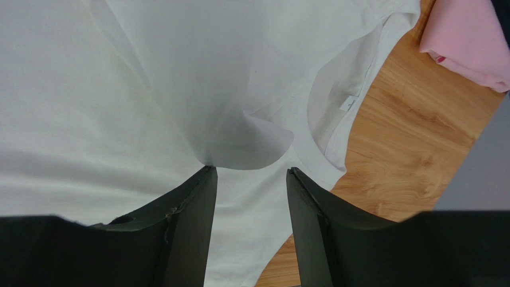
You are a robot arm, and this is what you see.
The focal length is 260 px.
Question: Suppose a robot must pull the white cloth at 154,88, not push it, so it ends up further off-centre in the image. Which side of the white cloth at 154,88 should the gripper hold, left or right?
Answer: left

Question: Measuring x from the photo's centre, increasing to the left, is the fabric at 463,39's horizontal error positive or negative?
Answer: negative

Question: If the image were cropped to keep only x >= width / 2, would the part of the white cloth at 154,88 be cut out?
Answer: yes

